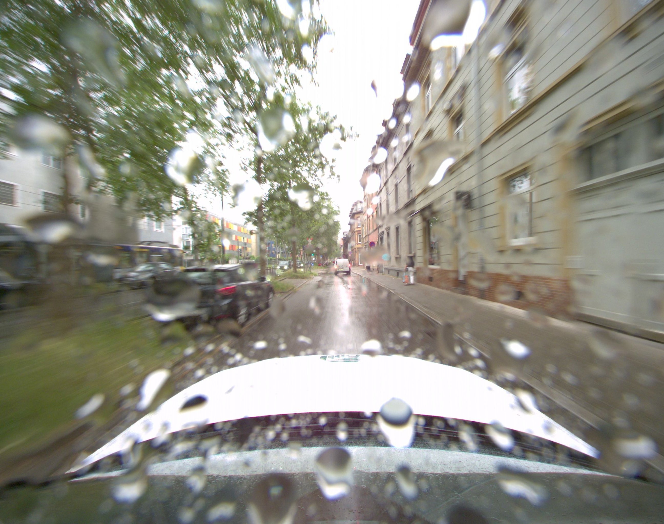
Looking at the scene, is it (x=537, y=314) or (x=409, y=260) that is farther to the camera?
(x=409, y=260)

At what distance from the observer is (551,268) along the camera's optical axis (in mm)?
5360

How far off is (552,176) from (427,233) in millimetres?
7631

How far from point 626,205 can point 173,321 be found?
8.37m

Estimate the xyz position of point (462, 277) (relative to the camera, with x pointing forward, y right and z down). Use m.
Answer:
(9.71, 4.93, 0.64)

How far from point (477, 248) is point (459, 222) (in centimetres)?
194

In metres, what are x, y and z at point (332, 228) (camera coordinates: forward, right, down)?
(61.20, -1.00, -7.72)

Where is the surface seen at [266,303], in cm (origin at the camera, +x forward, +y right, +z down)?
(810, -228, 138)

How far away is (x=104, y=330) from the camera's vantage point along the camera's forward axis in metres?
3.70

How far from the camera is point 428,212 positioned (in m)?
12.2

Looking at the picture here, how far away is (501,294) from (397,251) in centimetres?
1199

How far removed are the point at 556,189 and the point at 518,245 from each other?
1.49 m

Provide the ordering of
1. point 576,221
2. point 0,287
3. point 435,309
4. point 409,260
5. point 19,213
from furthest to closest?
point 19,213 > point 409,260 > point 0,287 > point 435,309 > point 576,221

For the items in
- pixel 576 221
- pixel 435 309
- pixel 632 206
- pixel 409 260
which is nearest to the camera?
pixel 632 206

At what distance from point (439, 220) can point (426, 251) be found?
7.79 feet

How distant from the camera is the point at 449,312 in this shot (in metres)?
6.72

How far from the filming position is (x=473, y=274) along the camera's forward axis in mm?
8237

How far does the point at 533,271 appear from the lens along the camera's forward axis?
5.82 m

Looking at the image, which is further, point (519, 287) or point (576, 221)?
point (519, 287)

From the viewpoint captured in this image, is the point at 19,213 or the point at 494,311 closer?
the point at 494,311

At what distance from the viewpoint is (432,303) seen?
8.16m

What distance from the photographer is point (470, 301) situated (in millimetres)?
7553

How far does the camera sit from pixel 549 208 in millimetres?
5356
